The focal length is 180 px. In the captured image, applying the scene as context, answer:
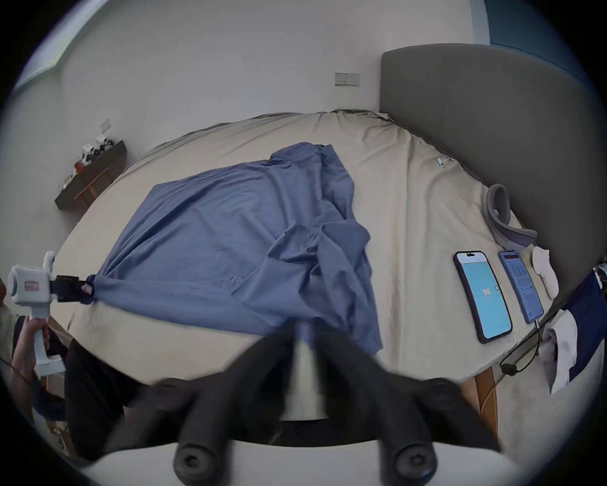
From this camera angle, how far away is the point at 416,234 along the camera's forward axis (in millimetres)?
287

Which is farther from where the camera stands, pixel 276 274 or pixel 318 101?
pixel 318 101

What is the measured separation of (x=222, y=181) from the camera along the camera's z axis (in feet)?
1.488

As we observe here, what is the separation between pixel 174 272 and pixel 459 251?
50.0cm

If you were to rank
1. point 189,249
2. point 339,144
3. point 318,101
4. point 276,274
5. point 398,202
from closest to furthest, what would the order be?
point 276,274
point 189,249
point 398,202
point 339,144
point 318,101

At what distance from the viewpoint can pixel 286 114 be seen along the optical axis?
1.092 m

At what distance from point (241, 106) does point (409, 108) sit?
110.4 centimetres

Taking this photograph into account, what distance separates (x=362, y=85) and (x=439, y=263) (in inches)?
54.16

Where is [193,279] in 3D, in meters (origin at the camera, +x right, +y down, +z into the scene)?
(-0.174, 0.058, 0.255)

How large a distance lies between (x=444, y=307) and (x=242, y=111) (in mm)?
1521

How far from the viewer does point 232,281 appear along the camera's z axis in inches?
9.71

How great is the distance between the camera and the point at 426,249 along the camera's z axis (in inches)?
10.46

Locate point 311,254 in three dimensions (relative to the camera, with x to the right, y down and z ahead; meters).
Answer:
(0.011, 0.016, 0.245)

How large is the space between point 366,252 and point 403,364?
0.539ft

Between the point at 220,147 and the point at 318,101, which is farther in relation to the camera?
the point at 318,101

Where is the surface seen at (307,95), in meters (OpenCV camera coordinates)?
(0.024, -1.039, 1.036)

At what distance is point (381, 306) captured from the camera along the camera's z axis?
0.214 m

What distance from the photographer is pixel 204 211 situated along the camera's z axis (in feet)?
1.233

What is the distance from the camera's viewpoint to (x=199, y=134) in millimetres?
1020

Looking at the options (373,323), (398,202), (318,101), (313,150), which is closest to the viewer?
(373,323)

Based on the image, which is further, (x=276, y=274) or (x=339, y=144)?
(x=339, y=144)

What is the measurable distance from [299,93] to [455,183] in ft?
3.843

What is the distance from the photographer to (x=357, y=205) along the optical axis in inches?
13.74
